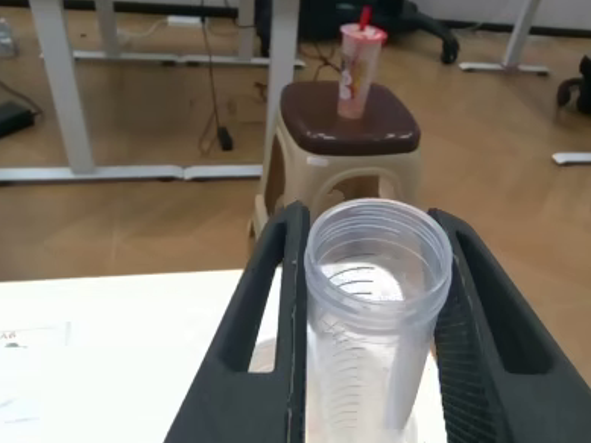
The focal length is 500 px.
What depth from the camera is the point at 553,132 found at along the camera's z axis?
214.3 centimetres

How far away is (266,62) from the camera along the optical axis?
2414mm

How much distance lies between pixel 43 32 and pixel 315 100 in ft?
2.393

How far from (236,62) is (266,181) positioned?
1275 millimetres

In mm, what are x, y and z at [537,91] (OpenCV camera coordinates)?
(1248, -670, 2488)

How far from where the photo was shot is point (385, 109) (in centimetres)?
110.5

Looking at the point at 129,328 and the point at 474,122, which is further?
the point at 474,122

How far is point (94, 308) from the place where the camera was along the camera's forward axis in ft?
1.007

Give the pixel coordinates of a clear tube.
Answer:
(363, 317)

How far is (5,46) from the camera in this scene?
222.1 centimetres

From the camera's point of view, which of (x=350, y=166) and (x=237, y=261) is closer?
(x=350, y=166)

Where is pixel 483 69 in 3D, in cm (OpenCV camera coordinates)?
(101.9, -82.2, 262.9)

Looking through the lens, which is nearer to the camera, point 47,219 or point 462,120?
point 47,219

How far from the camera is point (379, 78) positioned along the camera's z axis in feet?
7.917

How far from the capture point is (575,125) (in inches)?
87.87

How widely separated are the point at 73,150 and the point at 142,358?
4.555 feet

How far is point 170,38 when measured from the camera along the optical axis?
258.3 centimetres

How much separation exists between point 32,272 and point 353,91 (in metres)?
0.914
